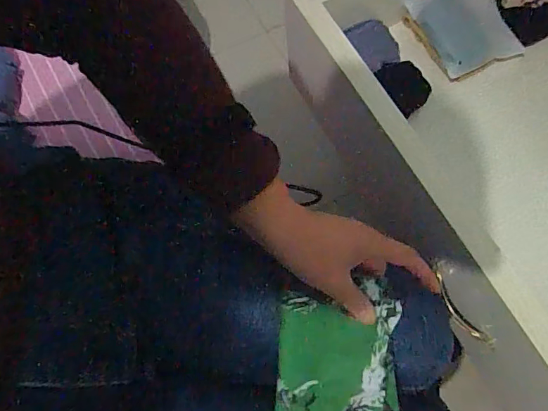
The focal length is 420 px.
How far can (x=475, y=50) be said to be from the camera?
2.060 ft

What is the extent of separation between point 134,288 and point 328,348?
0.165 metres

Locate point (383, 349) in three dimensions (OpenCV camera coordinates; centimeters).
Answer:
(9.0, 11.8, 34.6)

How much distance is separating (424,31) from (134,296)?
0.576m

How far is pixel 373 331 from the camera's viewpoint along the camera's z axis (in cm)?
35.0

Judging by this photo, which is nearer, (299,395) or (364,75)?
(299,395)

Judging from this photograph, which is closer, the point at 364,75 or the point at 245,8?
the point at 364,75

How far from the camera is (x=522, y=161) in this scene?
2.016 feet

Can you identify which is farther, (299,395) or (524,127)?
(524,127)

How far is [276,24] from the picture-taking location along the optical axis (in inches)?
47.92

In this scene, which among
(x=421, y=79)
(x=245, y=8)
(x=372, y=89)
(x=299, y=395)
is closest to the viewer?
(x=299, y=395)

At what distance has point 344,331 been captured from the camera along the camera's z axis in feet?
1.138

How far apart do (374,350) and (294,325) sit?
0.069m

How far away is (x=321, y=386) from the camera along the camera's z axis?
0.337 meters

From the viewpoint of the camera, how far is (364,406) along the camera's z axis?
1.097 ft

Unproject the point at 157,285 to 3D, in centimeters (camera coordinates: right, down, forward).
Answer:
(-9.5, 6.6, 35.3)

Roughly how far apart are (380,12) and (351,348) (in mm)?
577

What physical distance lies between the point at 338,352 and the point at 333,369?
0.013 m

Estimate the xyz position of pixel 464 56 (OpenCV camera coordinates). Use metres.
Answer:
(0.289, -0.226, 0.623)

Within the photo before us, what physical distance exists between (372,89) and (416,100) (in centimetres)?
14.5

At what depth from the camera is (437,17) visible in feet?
2.081

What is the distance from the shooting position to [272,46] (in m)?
1.263

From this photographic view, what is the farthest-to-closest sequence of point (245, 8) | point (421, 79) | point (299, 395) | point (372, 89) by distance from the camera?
point (245, 8)
point (421, 79)
point (372, 89)
point (299, 395)
